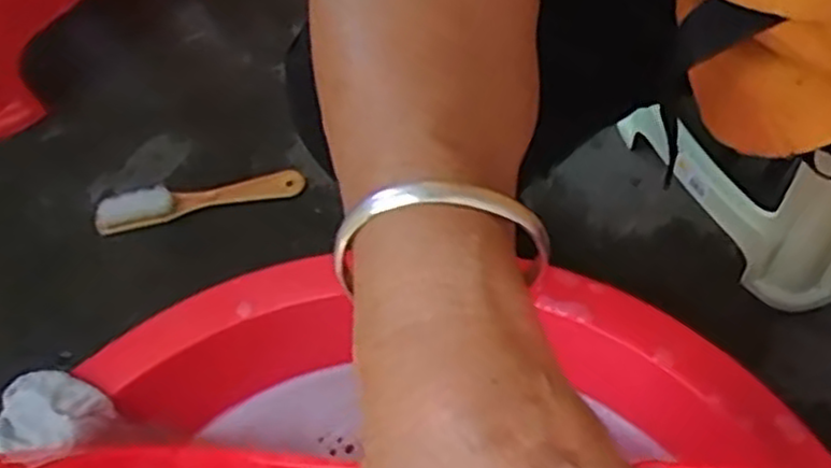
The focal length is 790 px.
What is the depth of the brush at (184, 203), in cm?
81.7
